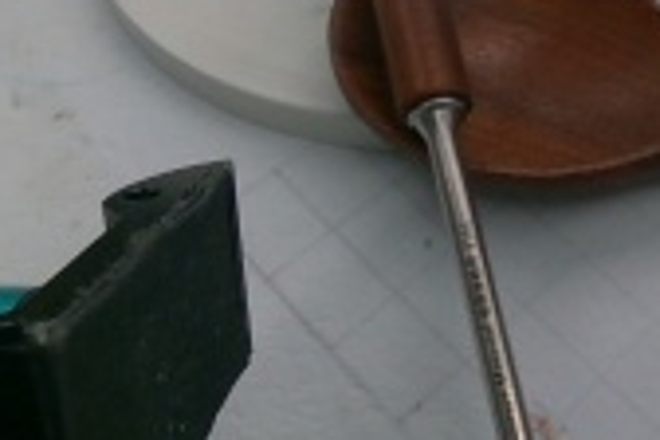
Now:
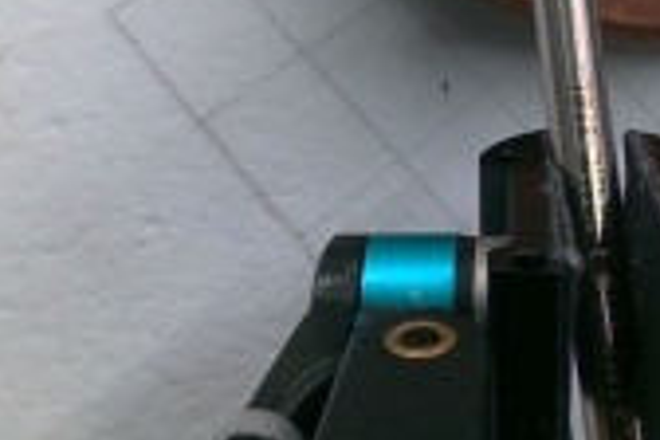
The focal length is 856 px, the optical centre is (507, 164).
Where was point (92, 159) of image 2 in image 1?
hidden
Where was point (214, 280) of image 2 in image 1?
[275, 379]
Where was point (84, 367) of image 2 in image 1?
hidden
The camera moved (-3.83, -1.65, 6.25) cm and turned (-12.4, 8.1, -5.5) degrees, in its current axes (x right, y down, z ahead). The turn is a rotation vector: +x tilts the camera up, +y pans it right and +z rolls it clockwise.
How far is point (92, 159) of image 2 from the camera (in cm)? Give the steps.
Match in image 1: hidden, so can't triangulate
Depth: about 12.7 cm
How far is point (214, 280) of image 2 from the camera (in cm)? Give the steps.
Match in image 1: (275, 379)
Lens distortion: small
With the camera's turn undone = (275, 379) rotated by (12.4, -8.1, 5.5) degrees = (136, 166)
Disparity in y = 166 - 280 = -114 px
Pixels from centre = 166 - 164 = 2 px
Depth = (focal length * move down - pixels from centre * move ahead) / disparity = (856 * (-1.65) - 2 * 6.25) / (-114) = (-1412.4 - 12.5) / (-114) = -1424.9 / (-114) = 12.5 cm
